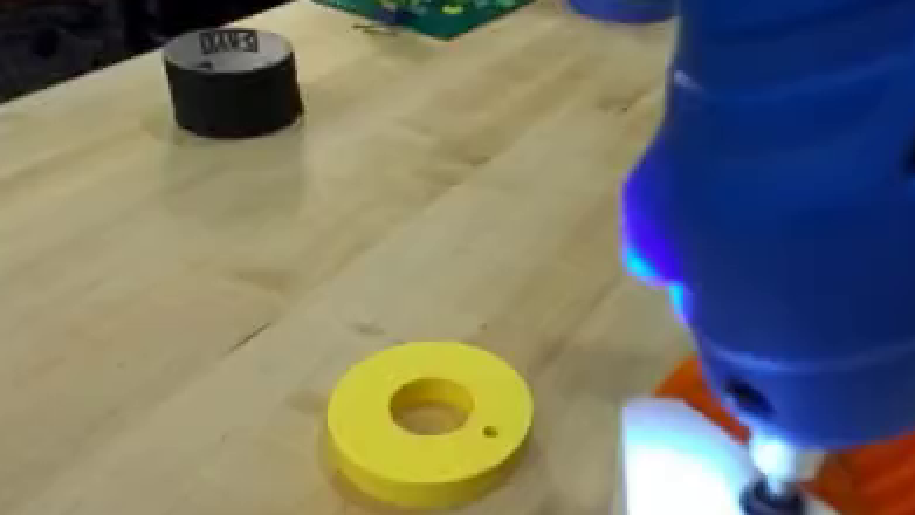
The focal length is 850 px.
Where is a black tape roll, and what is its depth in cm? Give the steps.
Location: (232, 80)
Opposite edges: (169, 91), (296, 73)
Span in pixels = sqrt((296 - 169)^2 + (91 - 73)^2) = 128 px
Real span: about 8.2 cm
Depth = focal length * real span / span in pixels = 850 * 8.2 / 128 = 54.5 cm
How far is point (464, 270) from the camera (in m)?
0.481
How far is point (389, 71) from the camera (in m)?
0.696
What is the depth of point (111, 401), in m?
0.375
